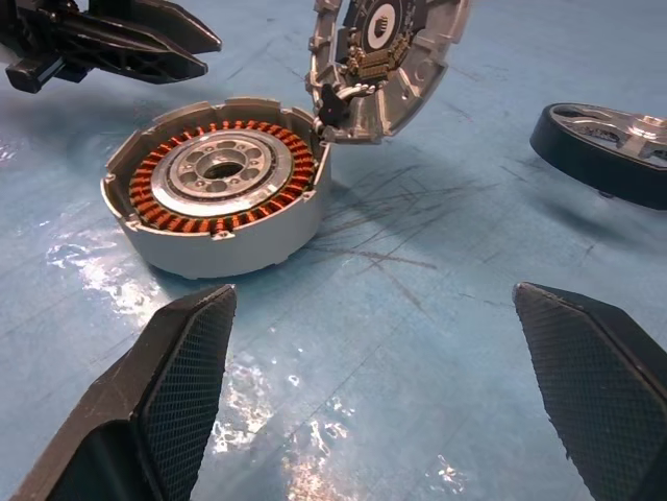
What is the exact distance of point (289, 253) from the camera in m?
0.164

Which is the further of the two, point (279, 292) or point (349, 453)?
point (279, 292)

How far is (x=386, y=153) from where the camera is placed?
0.726ft

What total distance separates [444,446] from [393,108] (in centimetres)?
11.2

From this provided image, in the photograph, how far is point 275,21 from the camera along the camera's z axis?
13.40 inches

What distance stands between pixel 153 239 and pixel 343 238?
0.078 metres

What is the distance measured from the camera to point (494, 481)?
120 millimetres

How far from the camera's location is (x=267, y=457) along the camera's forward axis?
126mm

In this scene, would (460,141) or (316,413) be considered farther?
(460,141)

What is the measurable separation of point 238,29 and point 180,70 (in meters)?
0.131

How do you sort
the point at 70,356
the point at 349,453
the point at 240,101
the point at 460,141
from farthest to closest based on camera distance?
the point at 460,141
the point at 240,101
the point at 70,356
the point at 349,453

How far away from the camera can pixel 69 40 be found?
0.710 feet

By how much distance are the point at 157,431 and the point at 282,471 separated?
2.84 inches

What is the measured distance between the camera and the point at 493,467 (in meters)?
0.122

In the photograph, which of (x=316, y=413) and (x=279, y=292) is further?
(x=279, y=292)

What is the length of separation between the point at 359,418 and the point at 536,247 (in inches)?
4.19

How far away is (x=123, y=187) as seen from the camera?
0.175 metres

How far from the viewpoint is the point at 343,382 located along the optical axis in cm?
14.0

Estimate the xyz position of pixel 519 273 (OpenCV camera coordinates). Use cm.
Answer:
(7.8, 0.8, 16.7)

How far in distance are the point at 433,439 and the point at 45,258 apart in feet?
0.586

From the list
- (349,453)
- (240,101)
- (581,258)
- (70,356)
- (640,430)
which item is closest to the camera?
(640,430)

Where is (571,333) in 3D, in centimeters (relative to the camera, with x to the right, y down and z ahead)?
(4.7, 1.6, 7.9)

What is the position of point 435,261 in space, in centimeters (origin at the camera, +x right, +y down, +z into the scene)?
(4.4, 0.4, 17.3)
